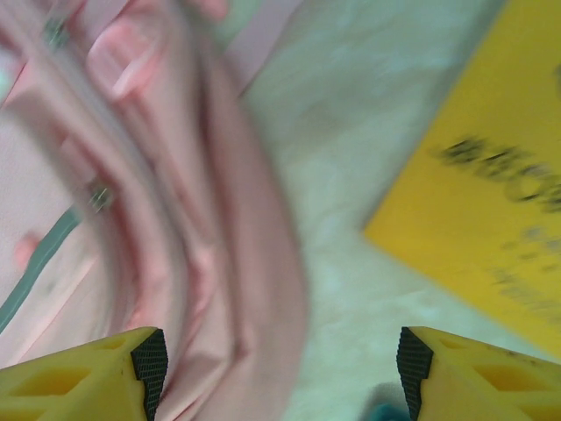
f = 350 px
<question>With the gripper at the image centre, which of its sides is more likely to bump the backpack at pixel 174,219, right or left?</question>
<answer>Left</answer>
<question>To spot the yellow book at pixel 491,192 near the end of an edge-to-edge sweep of the photo, should the sweep begin at the left or right edge?</question>
<answer>Left</answer>
